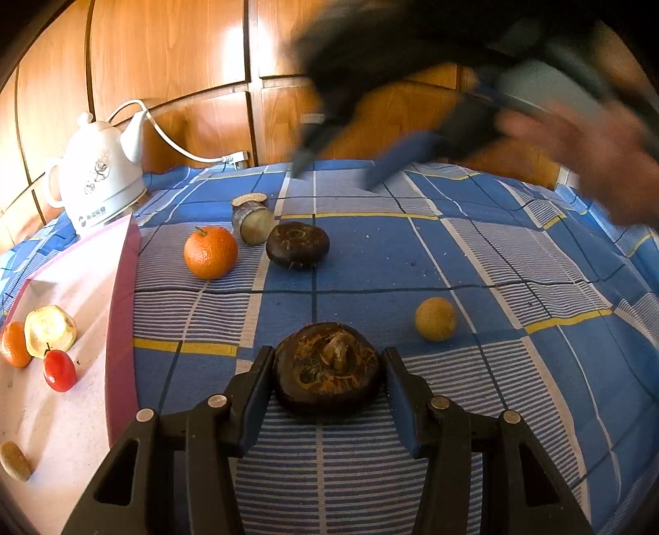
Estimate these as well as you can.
> Using the wrist camera's axes, express the position of the orange fruit located at [211, 247] relative to the dark fruit located at [296, 246] as left/right, up/down and forward/back distances.
left by 0.055 m, down by 0.002 m, back by 0.014 m
> Does the dark fruit located at [296, 246] measure narrower than 0.02 m? Return a boolean.
false
